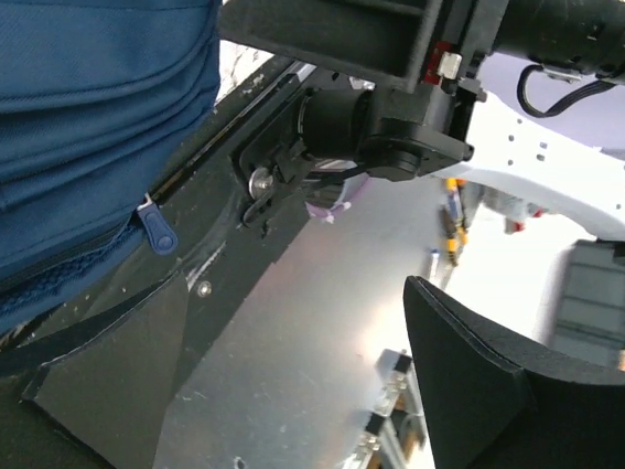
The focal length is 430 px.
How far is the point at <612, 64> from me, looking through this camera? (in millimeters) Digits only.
171
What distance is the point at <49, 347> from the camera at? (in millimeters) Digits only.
86
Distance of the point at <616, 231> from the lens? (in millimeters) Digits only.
365
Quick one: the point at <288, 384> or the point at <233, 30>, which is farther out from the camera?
point at <288, 384>
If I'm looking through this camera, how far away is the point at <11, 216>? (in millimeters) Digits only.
163
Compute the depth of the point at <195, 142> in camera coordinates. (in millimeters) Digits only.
315
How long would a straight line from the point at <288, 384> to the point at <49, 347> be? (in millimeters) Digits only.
402
